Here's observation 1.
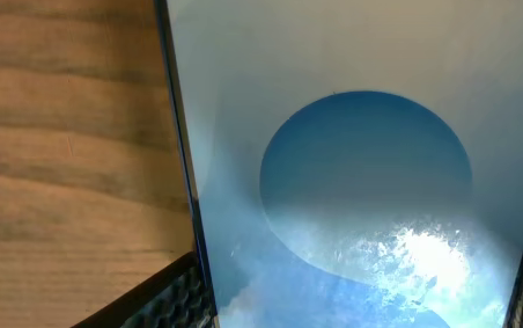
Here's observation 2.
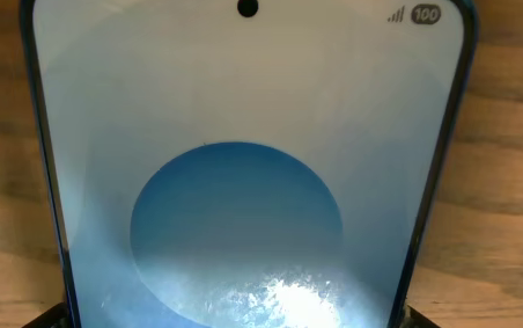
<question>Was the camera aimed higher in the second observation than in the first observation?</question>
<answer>yes</answer>
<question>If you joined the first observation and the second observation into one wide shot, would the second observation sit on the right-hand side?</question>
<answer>yes</answer>
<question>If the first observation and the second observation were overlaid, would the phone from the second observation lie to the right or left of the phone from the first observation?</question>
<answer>left</answer>
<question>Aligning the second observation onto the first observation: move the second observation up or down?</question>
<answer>up</answer>
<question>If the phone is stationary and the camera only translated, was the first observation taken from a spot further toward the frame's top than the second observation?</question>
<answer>no</answer>
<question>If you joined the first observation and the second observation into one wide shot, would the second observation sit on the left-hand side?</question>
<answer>no</answer>
